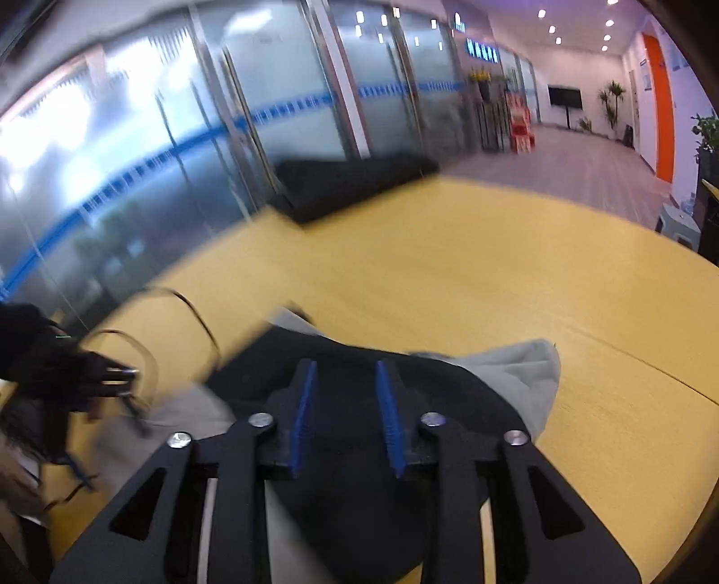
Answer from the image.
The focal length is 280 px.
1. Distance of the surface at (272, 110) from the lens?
160.6 centimetres
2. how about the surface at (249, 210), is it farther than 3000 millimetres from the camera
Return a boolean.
False
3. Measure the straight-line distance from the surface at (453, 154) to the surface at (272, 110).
222.7 centimetres
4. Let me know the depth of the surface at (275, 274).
49.1 centimetres
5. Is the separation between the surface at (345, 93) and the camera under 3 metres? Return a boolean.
True
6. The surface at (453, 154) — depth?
285.1 centimetres
